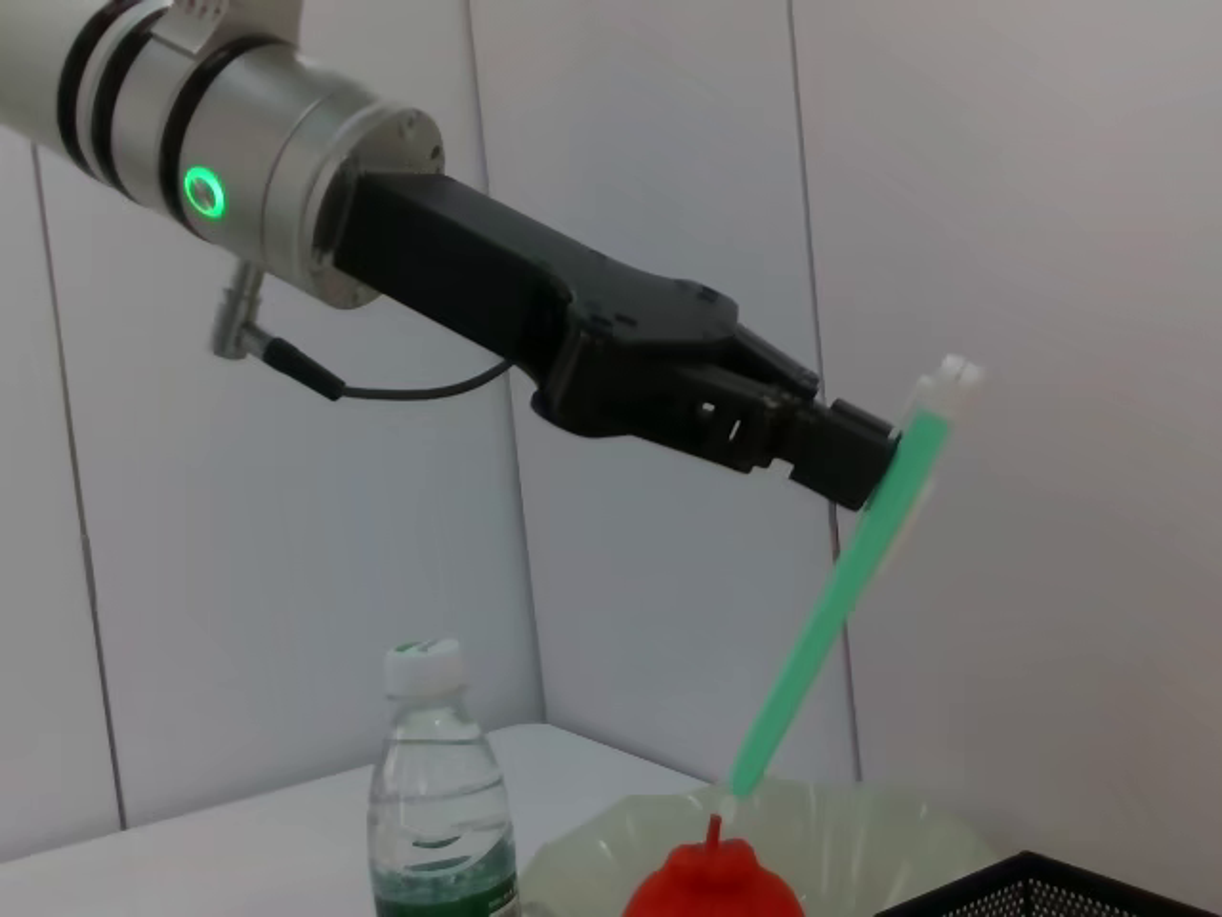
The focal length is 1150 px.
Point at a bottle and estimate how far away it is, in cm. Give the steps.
Pixel: (440, 810)
Opposite edges: (371, 783), (503, 776)
Apparent size = sqrt((503 - 371)^2 + (783 - 776)^2) = 132 px
True size ≈ 5.4 cm
Depth = focal length * true size / apparent size = 1150 * 5.4 / 132 = 47.0 cm
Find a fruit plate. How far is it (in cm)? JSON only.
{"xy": [898, 831], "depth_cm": 59.4}
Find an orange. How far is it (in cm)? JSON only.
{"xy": [718, 883], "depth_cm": 49.2}
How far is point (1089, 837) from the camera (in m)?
0.558
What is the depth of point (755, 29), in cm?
69.7
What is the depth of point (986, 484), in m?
0.587
